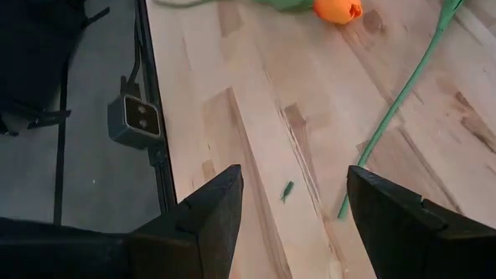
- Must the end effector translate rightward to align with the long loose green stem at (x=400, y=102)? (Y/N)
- Y.
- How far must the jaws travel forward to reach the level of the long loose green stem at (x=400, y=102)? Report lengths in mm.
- 124 mm.
